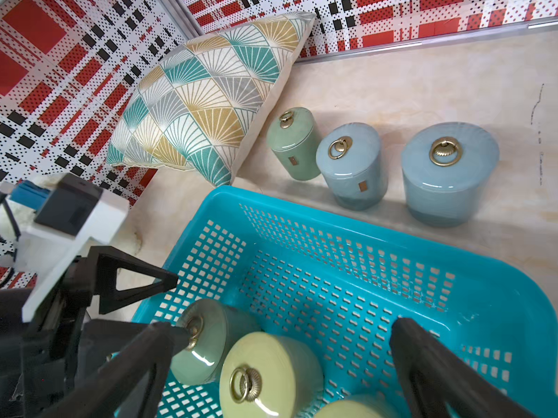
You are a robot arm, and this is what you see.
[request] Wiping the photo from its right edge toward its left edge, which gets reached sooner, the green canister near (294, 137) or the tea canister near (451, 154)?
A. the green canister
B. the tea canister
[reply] B.
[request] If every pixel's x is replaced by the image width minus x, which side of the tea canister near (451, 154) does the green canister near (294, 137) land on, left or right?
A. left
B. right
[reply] B.
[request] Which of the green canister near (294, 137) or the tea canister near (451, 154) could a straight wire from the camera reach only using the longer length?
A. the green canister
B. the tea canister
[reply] A.
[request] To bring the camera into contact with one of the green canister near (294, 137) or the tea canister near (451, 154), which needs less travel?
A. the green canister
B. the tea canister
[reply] B.
